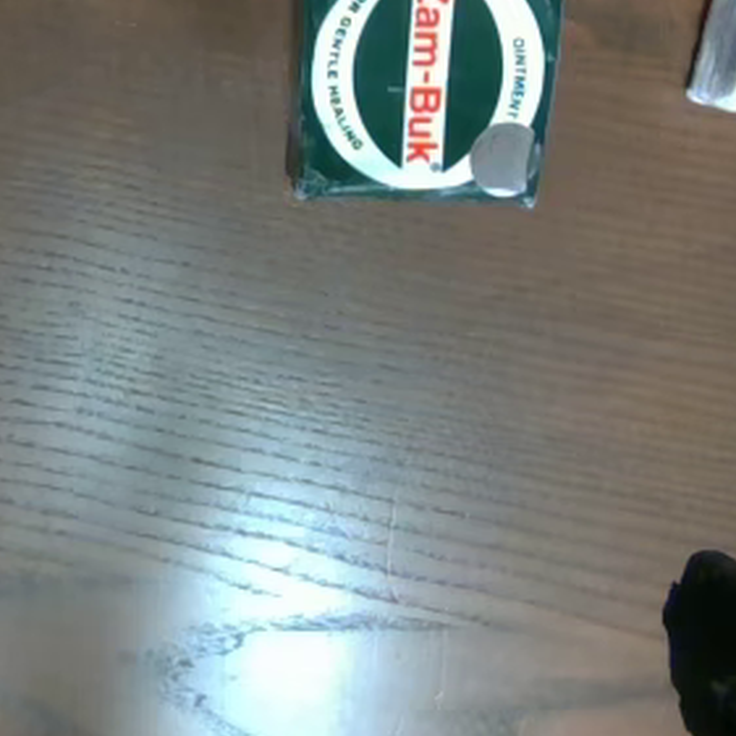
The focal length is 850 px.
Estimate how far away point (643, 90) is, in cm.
22.4
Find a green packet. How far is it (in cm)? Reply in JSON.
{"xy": [430, 40], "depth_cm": 19.9}
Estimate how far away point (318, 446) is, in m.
0.255
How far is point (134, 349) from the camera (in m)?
0.248
